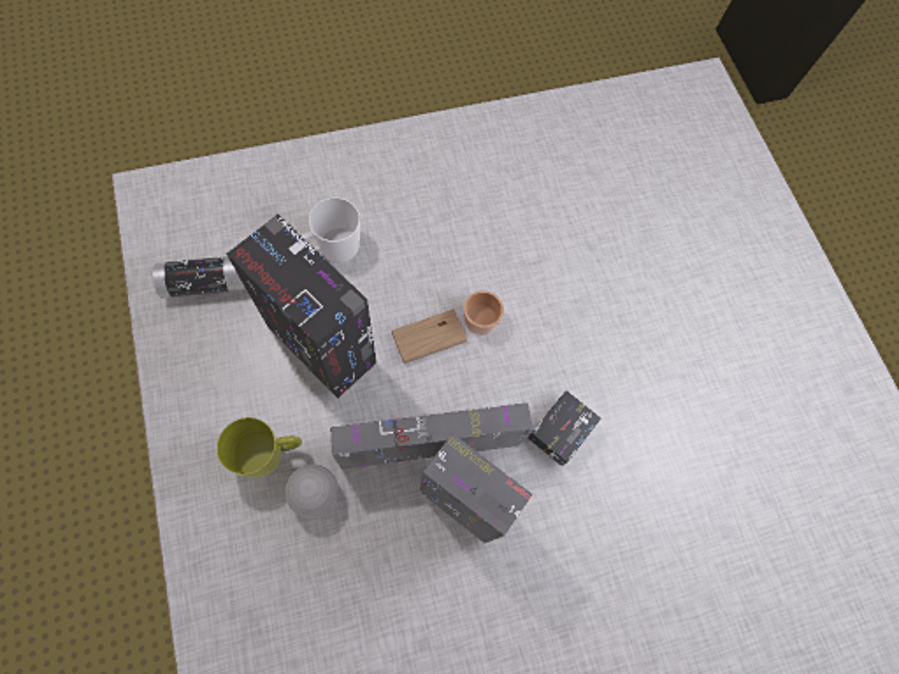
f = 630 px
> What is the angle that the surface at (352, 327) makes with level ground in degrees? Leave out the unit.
90
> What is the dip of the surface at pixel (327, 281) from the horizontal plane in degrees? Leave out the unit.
0
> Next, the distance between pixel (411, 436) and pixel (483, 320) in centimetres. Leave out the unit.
24.5
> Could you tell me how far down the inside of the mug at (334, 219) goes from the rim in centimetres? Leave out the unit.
7.4
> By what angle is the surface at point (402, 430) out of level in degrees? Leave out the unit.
0
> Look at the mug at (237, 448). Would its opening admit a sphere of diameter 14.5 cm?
no
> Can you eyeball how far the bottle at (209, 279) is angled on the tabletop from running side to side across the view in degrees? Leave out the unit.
8
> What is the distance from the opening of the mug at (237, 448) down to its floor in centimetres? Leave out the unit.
6.9
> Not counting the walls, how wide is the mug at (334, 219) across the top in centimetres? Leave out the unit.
6.9
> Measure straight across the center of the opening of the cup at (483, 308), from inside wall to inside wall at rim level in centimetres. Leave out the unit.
5.1
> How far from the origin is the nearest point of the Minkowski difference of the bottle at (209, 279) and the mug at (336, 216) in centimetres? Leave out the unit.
2.8
